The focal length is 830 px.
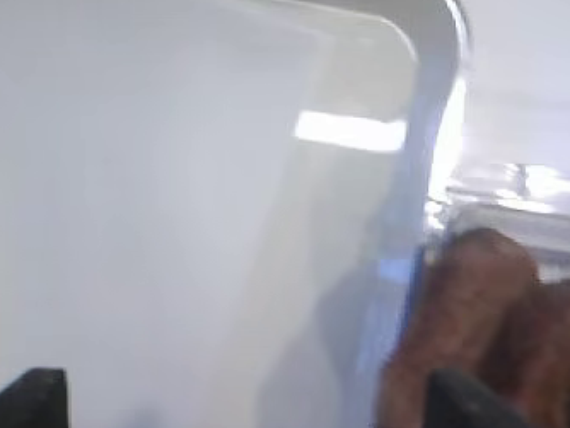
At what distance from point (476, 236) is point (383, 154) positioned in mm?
66

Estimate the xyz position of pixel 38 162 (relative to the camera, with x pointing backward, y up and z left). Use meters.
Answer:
(-0.261, 0.016, 0.078)

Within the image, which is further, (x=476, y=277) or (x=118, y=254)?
(x=118, y=254)

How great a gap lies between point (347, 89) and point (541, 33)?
6.5 cm

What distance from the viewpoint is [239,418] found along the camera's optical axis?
25.9 centimetres

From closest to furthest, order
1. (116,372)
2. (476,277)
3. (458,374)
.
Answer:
(458,374)
(476,277)
(116,372)

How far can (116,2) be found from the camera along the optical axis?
265 millimetres

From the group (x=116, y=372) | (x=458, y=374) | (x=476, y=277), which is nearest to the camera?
(x=458, y=374)

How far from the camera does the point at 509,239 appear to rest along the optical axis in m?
0.218

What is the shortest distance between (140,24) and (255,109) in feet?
0.147

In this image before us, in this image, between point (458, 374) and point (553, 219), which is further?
point (553, 219)

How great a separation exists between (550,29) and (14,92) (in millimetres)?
171

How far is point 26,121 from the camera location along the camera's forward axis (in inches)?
10.30

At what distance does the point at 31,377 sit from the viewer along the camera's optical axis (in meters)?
0.111

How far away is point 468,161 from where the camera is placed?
0.270 meters

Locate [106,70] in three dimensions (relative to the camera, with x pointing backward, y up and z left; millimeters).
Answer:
(-264, 45, 56)

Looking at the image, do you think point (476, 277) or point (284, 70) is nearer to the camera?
point (476, 277)

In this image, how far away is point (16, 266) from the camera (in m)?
0.259

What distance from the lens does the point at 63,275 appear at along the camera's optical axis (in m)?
0.260

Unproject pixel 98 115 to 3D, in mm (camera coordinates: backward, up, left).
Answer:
(-263, 31, 59)

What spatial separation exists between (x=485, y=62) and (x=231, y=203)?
0.093m

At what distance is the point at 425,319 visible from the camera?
0.629 feet

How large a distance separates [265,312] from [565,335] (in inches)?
3.65
